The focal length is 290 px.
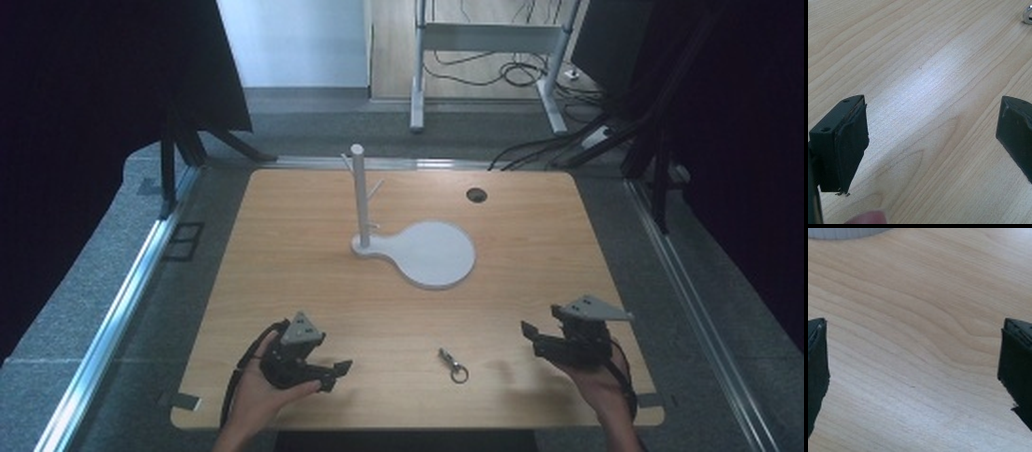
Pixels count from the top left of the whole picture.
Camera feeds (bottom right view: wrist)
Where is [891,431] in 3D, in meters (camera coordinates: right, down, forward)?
(-0.016, 0.051, 0.166)

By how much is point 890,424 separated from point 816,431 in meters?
0.041

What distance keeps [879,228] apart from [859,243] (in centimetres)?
2.3

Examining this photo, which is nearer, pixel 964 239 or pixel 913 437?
pixel 913 437

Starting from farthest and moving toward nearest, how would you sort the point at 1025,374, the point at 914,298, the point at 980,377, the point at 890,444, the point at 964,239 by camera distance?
the point at 964,239 > the point at 914,298 > the point at 980,377 > the point at 890,444 > the point at 1025,374

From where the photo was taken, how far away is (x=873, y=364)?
0.186m

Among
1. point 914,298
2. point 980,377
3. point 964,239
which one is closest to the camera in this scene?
point 980,377

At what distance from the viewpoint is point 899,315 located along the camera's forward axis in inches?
8.20

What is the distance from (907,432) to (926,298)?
0.099 m

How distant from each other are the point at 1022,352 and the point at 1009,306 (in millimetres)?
143

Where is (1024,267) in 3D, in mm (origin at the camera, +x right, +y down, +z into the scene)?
(86, -60, 248)

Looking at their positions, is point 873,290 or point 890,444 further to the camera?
point 873,290

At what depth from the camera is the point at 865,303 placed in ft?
0.692

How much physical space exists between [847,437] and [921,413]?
0.044 meters

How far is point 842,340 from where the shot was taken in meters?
0.193

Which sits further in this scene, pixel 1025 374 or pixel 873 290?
pixel 873 290

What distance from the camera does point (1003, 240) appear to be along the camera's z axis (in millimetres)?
264

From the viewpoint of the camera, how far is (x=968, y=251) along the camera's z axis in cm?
25.2

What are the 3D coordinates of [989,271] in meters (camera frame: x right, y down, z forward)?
(0.056, -0.056, 0.241)

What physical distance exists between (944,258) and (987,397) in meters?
0.122

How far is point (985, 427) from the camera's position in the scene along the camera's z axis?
0.569 ft

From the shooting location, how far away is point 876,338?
0.644 feet

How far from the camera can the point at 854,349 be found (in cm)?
19.0
